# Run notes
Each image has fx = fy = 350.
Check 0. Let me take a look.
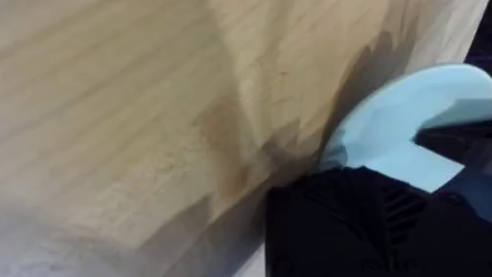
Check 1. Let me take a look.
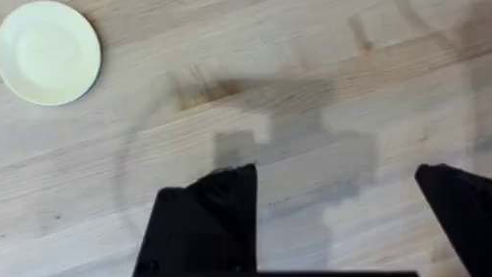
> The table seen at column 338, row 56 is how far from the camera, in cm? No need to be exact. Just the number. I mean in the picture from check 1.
42
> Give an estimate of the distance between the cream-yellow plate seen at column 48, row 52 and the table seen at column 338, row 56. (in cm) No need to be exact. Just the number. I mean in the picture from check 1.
33
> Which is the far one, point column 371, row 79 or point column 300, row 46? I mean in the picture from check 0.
point column 371, row 79
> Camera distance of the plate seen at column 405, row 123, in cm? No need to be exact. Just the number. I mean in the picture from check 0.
19
